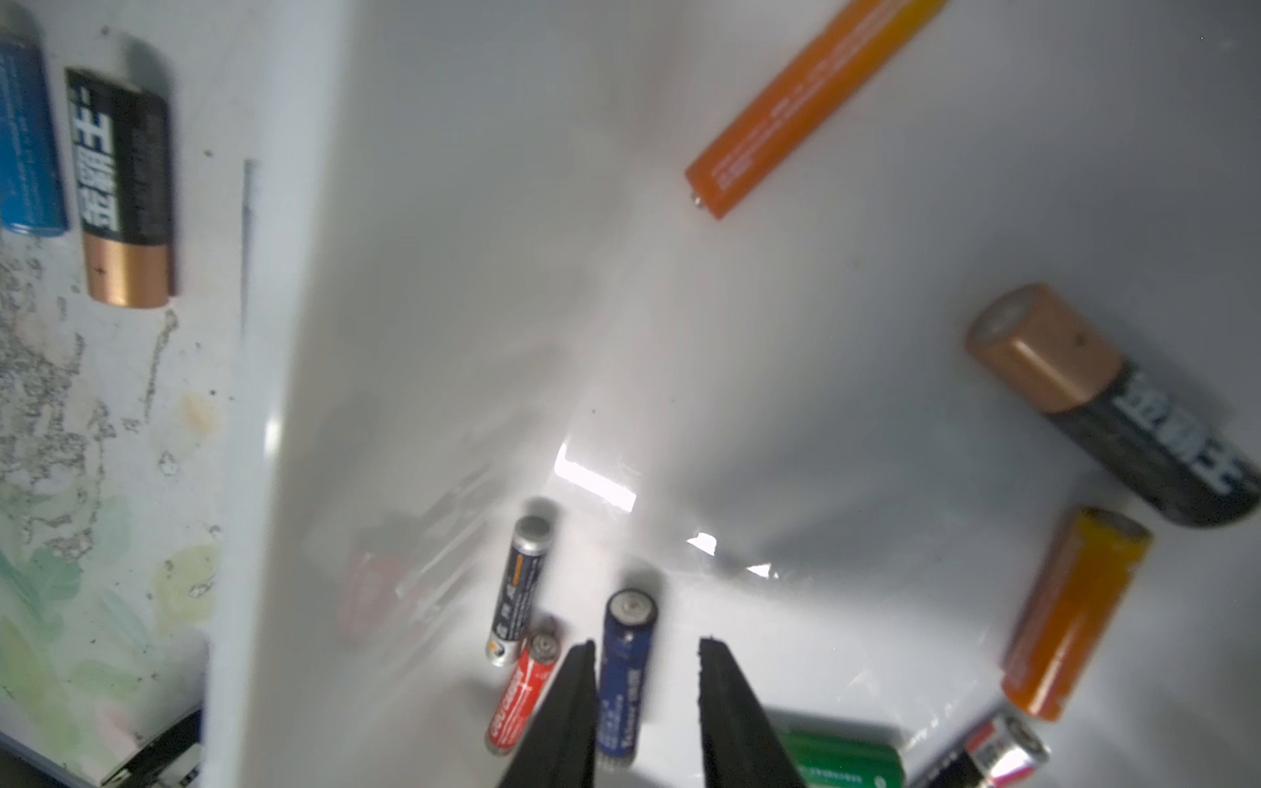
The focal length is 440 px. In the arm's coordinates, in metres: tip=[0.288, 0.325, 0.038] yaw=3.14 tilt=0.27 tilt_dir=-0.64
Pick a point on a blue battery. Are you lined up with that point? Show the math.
Blue battery: at (632, 609)
Where the gripper would land: (654, 588)
Gap right in the picture ≈ -0.005 m
Gap up in the picture ≈ -0.004 m
Picture right, in the arm's axes = (cos(yaw), sin(yaw)) = (cos(3.14), sin(3.14)) = (-1.000, 0.002)
Picture up, in the arm's axes = (-sin(yaw), cos(yaw)) = (-0.002, -1.000)
Move = gap right · picture right + gap up · picture up = -0.005 · (-1.000, 0.002) + (-0.004) · (-0.002, -1.000) = (0.005, 0.004) m
Target = tip + move = (0.288, 0.325) + (0.005, 0.004) = (0.293, 0.329) m
Distance to move = √(0.005² + 0.004²) = 0.006 m
Lined up (within 0.02 m)? 0.006 < 0.02, so yes
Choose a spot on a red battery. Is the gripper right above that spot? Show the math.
Red battery: at (501, 729)
Where the gripper would land: (654, 588)
Gap right in the picture ≈ -0.015 m
Gap up in the picture ≈ 0.012 m, after correcting for the viewing angle (in raw pixels, the point is below the landing spot)
Picture right, in the arm's axes = (cos(yaw), sin(yaw)) = (cos(3.14), sin(3.14)) = (-1.000, 0.002)
Picture up, in the arm's axes = (-sin(yaw), cos(yaw)) = (-0.002, -1.000)
Move = gap right · picture right + gap up · picture up = -0.015 · (-1.000, 0.002) + 0.012 · (-0.002, -1.000) = (0.015, -0.012) m
Target = tip + move = (0.288, 0.325) + (0.015, -0.012) = (0.303, 0.313) m
Distance to move = √(0.015² + (-0.012)²) = 0.019 m
Lined up (within 0.02 m)? 0.019 < 0.02, so yes
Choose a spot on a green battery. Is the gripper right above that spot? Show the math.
Green battery: at (834, 762)
Where the gripper would land: (654, 588)
Gap right in the picture ≈ 0.048 m
Gap up in the picture ≈ -0.039 m
Picture right, in the arm's axes = (cos(yaw), sin(yaw)) = (cos(3.14), sin(3.14)) = (-1.000, 0.002)
Picture up, in the arm's axes = (-sin(yaw), cos(yaw)) = (-0.002, -1.000)
Move = gap right · picture right + gap up · picture up = 0.048 · (-1.000, 0.002) + (-0.039) · (-0.002, -1.000) = (-0.048, 0.039) m
Target = tip + move = (0.288, 0.325) + (-0.048, 0.039) = (0.240, 0.364) m
Distance to move = √((-0.048)² + 0.039²) = 0.062 m
Lined up (within 0.02 m)? 0.062 ≥ 0.02, so no
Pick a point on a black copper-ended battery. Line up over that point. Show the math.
Black copper-ended battery: at (120, 124)
Where the gripper would land: (654, 588)
Gap right in the picture ≈ -0.126 m
Gap up in the picture ≈ 0.103 m
Picture right, in the arm's axes = (cos(yaw), sin(yaw)) = (cos(3.14), sin(3.14)) = (-1.000, 0.002)
Picture up, in the arm's axes = (-sin(yaw), cos(yaw)) = (-0.002, -1.000)
Move = gap right · picture right + gap up · picture up = -0.126 · (-1.000, 0.002) + 0.103 · (-0.002, -1.000) = (0.126, -0.103) m
Target = tip + move = (0.288, 0.325) + (0.126, -0.103) = (0.414, 0.222) m
Distance to move = √(0.126² + (-0.103)²) = 0.163 m
Lined up already (within 0.02 m)? 0.163 ≥ 0.02, so no
